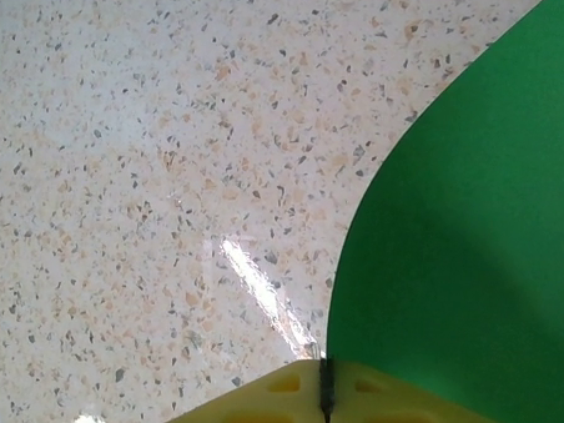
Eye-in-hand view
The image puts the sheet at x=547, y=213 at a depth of 0.113m.
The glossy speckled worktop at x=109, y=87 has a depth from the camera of 0.193m.
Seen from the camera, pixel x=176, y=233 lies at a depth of 0.169m.
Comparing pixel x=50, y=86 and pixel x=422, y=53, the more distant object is pixel x=50, y=86.
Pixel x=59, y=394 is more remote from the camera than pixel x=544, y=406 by 0.077m.
